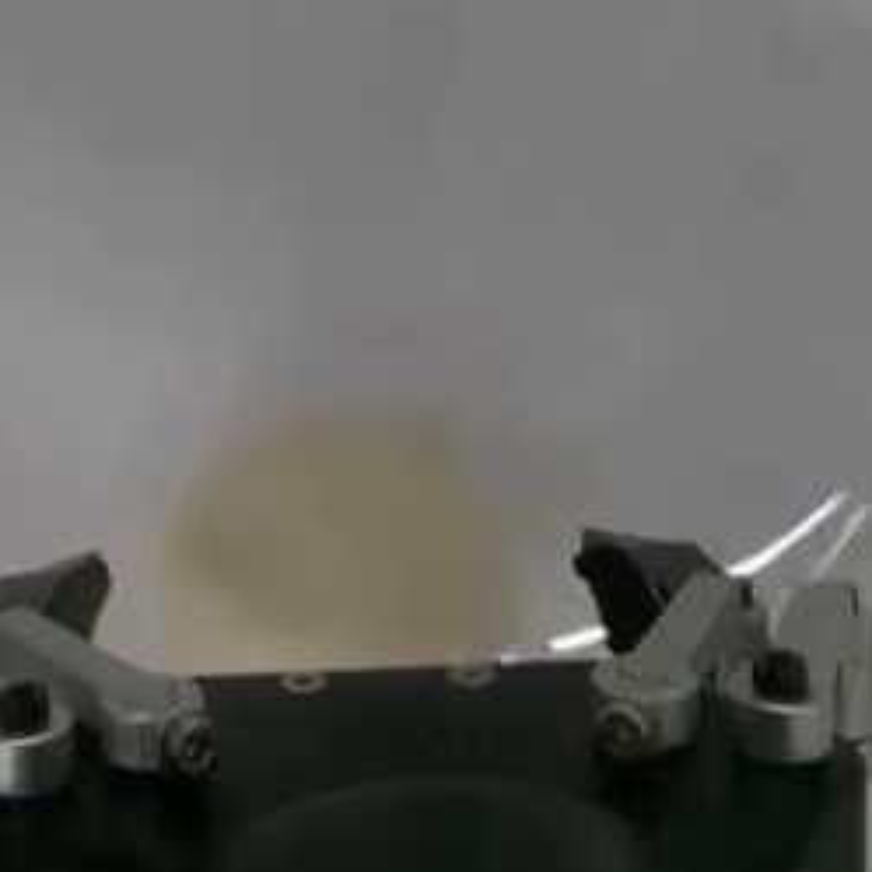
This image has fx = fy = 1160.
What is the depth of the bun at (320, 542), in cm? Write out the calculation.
Actual size: about 8.5 cm
Opposite edges: (164, 551), (504, 533)
Size in pixels = sqrt((504 - 164)^2 + (551 - 533)^2) = 340 px
Distance = focal length * actual size / size in pixels = 1160 * 8.5 / 340 = 29.0 cm
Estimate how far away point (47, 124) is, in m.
0.280
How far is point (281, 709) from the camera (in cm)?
15.6
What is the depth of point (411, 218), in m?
0.288
